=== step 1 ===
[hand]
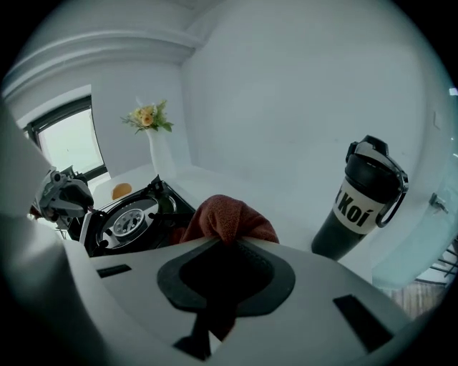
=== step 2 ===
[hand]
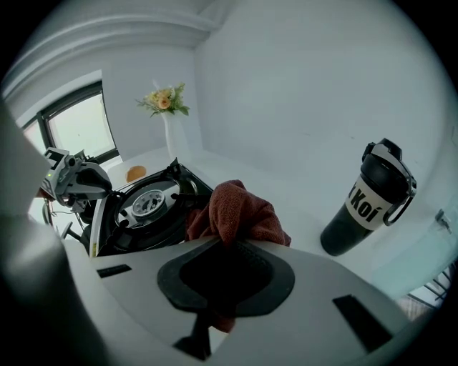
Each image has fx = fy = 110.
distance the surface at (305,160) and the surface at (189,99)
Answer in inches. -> 54.8 inches
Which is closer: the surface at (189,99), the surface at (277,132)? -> The surface at (277,132)
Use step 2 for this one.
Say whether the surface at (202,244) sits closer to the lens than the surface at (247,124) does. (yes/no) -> Yes
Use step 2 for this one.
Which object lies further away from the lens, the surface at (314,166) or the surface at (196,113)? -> The surface at (196,113)
